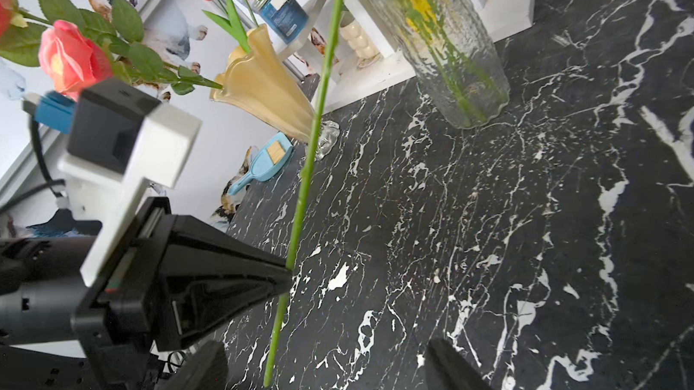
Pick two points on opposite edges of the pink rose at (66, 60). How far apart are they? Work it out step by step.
Actual size: about 5.8 cm
Edge pixels: (47, 73), (93, 42)
Apparent size = sqrt((93 - 47)^2 + (73 - 42)^2) = 55 px
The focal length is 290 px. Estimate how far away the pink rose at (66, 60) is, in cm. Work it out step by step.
Depth = focal length * actual size / apparent size = 290 * 5.8 / 55 = 30.6 cm
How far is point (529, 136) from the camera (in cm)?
30.4
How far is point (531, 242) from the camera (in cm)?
25.5
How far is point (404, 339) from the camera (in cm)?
29.4
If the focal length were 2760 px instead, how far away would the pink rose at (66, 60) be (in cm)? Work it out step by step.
Depth = focal length * actual size / apparent size = 2760 * 5.8 / 55 = 291.1 cm
